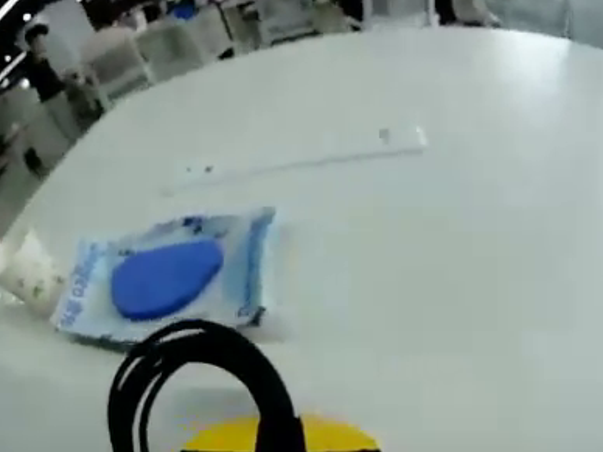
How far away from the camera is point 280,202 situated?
0.29m

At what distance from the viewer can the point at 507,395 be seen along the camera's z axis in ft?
0.44

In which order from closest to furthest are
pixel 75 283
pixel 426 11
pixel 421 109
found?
pixel 75 283 < pixel 421 109 < pixel 426 11

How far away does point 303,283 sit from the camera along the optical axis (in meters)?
0.22

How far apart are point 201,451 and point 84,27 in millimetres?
5266

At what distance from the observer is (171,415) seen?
0.17 metres

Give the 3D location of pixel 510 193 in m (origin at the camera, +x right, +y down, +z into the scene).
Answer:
(0.173, -0.033, 0.235)

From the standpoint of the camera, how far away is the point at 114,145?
55.8 cm

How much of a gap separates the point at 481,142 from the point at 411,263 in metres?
0.18

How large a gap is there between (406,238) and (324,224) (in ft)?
0.21

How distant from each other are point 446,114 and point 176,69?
2.27 metres

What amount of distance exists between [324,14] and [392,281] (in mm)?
2828

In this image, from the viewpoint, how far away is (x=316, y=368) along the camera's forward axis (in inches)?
6.80

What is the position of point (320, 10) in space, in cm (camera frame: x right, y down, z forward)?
(19.1, -182.9, 233.9)

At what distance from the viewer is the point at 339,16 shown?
2.31m

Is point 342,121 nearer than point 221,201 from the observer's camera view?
No

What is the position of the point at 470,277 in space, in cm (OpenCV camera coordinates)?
(10.9, 2.9, 19.1)

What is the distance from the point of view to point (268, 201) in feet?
0.96

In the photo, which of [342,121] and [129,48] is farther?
[129,48]

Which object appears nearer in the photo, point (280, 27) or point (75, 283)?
point (75, 283)

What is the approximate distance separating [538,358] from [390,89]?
14.92 inches

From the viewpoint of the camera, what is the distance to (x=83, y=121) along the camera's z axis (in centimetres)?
295.5

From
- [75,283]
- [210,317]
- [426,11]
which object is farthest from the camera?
[426,11]
